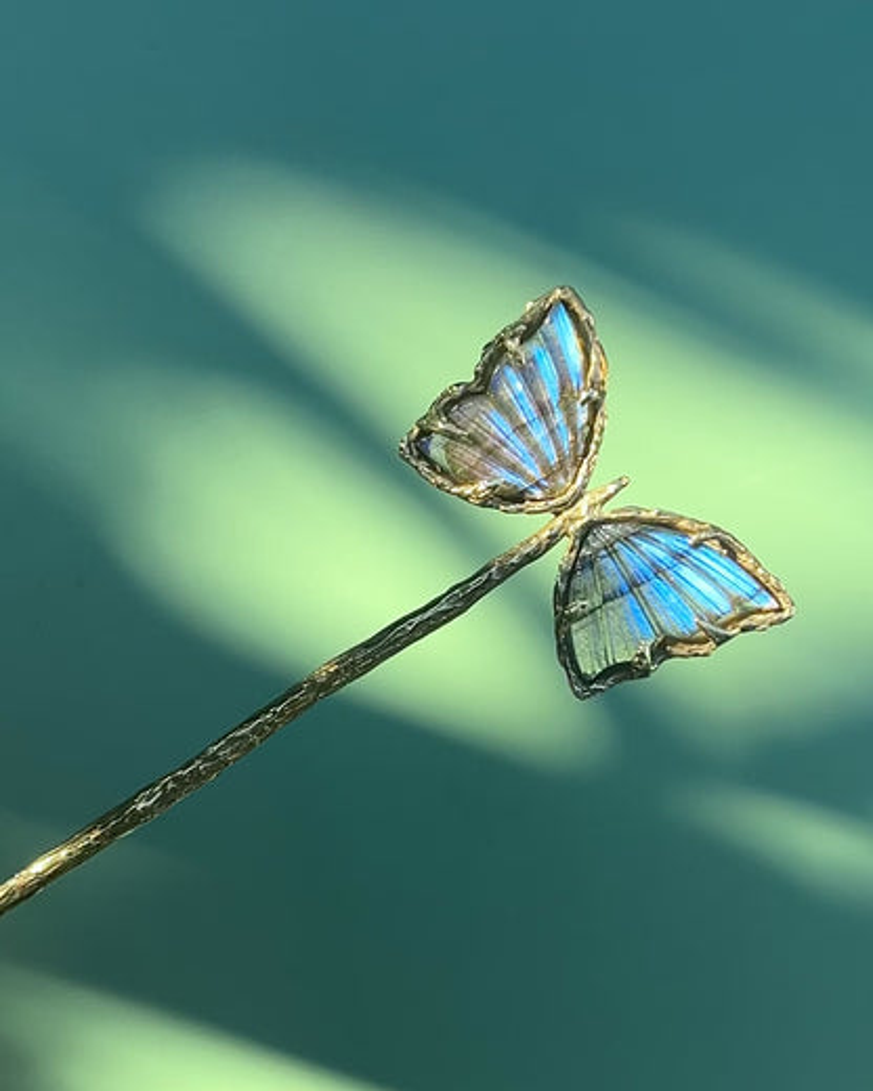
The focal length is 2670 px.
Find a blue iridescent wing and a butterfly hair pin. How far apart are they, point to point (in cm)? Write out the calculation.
Blue iridescent wing: pixel (655, 596), depth ≈ 24.4 cm
Butterfly hair pin: pixel (611, 552), depth ≈ 24.2 cm
Offset in the image plane ≈ 0.6 cm
Depth offset = 24.4 − 24.2 = 0.2 cm
Distance = √(offset in the image plane² + depth offset²) = √(0.6² + 0.2²) = 0.6 cm
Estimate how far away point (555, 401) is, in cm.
24.0
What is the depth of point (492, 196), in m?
0.296
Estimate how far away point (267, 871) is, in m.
0.312
